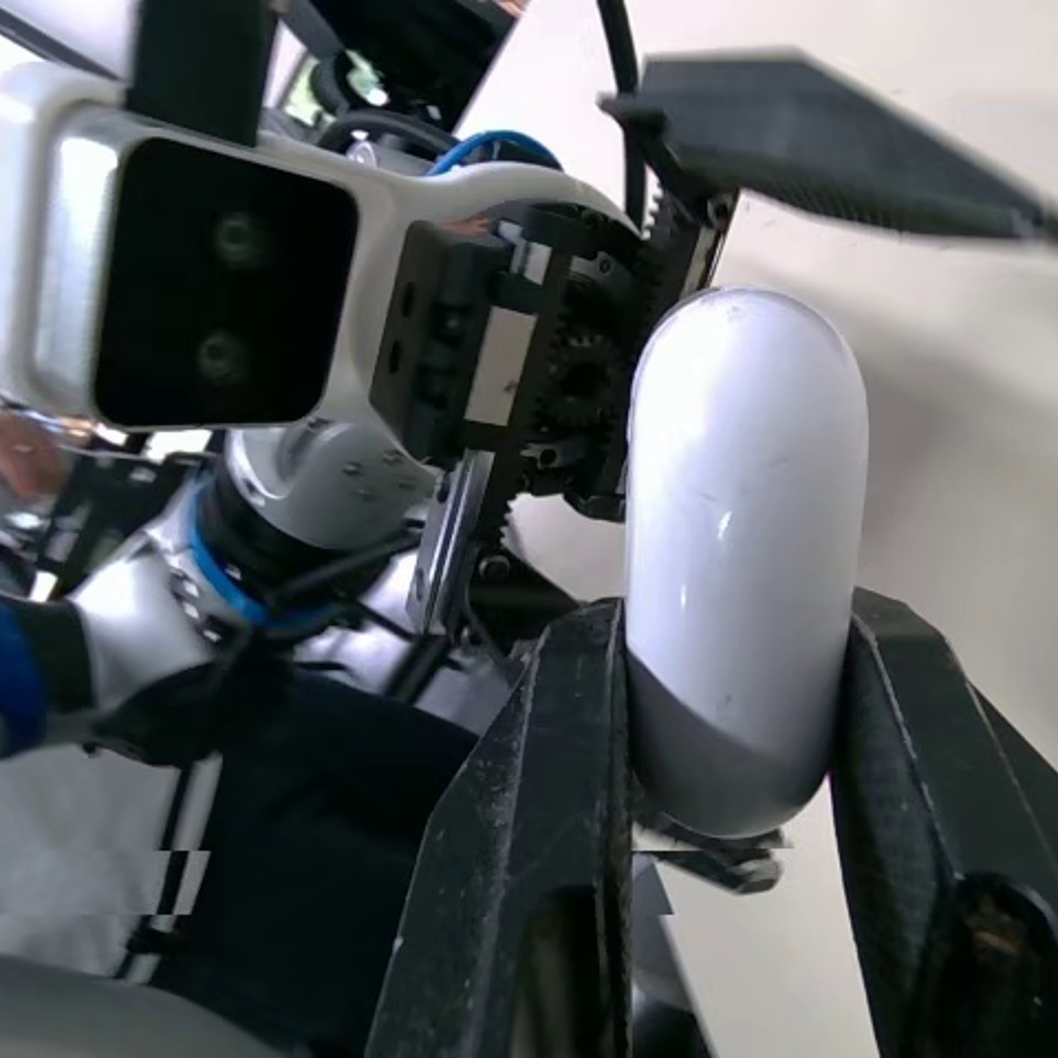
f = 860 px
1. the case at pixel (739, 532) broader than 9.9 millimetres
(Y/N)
Y
